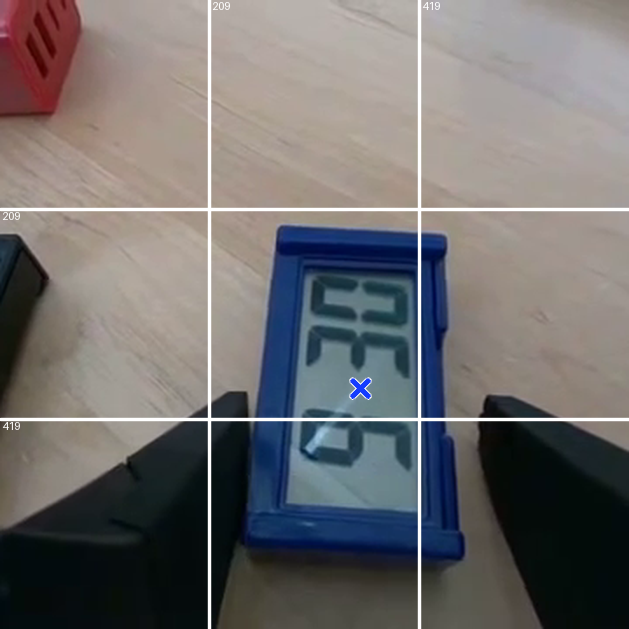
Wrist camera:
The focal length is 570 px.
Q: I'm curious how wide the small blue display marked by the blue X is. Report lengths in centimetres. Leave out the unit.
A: 2.8
